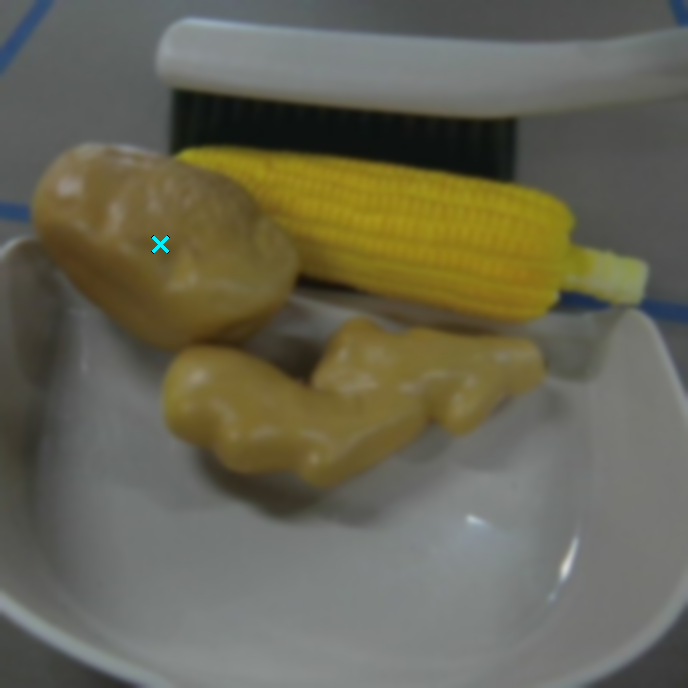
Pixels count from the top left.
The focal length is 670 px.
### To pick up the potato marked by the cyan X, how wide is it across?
58 mm

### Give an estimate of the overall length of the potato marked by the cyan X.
83 mm

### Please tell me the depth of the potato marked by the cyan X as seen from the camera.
202 mm

